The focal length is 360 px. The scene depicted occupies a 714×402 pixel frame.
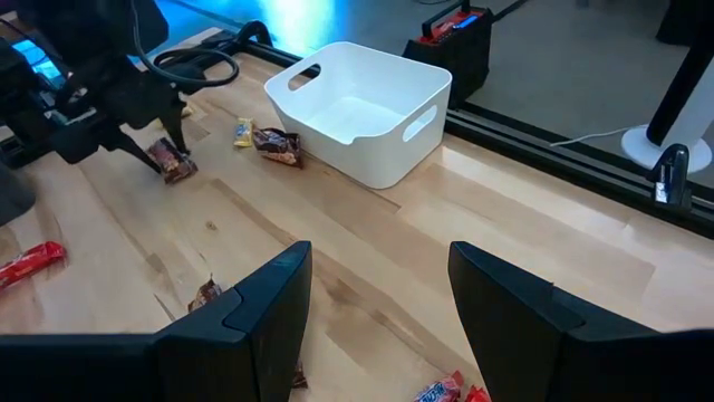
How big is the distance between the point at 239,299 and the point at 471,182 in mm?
351

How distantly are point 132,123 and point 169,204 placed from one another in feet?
0.332

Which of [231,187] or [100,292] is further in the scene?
[231,187]

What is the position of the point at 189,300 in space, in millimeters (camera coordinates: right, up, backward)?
(-157, -92, -339)

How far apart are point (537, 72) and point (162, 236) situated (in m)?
2.161

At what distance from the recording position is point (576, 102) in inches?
69.99

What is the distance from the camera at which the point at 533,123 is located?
171.6 cm

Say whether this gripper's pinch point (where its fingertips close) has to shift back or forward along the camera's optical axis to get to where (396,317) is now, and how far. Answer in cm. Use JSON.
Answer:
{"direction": "forward", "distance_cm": 18.9}

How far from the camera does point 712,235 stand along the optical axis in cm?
29.8

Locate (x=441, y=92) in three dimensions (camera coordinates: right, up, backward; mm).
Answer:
(87, 113, -369)

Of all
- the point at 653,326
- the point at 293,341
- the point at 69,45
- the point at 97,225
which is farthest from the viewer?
the point at 97,225

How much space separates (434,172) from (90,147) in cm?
38.4

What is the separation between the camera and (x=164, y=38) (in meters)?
0.364

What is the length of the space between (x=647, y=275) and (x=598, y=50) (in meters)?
2.320

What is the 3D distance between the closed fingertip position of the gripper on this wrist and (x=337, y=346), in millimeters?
206

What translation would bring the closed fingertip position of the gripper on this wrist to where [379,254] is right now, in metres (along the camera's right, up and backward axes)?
(0.012, -0.030, -0.233)

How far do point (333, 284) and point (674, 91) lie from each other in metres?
1.598

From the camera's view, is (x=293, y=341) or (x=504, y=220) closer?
(x=293, y=341)

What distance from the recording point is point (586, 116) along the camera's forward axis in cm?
169.7

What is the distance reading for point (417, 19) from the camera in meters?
2.619

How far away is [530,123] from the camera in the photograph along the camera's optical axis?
5.639 feet

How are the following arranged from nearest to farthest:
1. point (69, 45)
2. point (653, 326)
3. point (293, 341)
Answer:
point (293, 341)
point (653, 326)
point (69, 45)

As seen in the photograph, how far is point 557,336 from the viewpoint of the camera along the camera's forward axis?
62 millimetres

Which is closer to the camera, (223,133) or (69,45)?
(69,45)

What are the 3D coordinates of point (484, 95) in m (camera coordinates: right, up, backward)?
(0.686, 0.573, -1.925)

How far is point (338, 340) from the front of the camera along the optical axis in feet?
0.961

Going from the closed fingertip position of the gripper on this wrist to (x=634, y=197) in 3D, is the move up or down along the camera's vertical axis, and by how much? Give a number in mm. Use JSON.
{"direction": "up", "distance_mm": 24}
